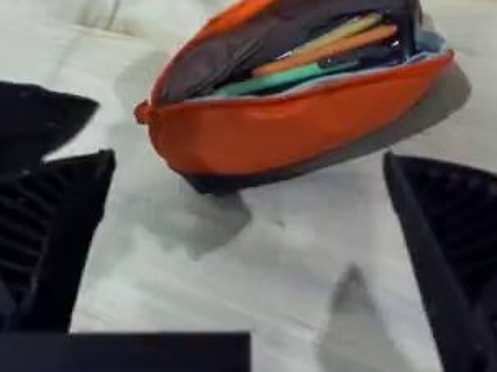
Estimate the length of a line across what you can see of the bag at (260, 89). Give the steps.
Real span ≈ 21.7 cm
Edges: (154, 146), (418, 7)
Apparent span = √((418 - 154)² + (146 - 7)²) = 298 px
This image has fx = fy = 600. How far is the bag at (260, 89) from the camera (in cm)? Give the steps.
Depth = focal length × real span / apparent span = 600 × 21.7 / 298 = 43.7 cm
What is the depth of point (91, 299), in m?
0.495
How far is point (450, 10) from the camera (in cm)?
47.2
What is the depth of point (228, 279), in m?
0.460
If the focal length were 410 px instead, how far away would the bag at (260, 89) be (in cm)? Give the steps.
Depth = focal length × real span / apparent span = 410 × 21.7 / 298 = 29.9 cm
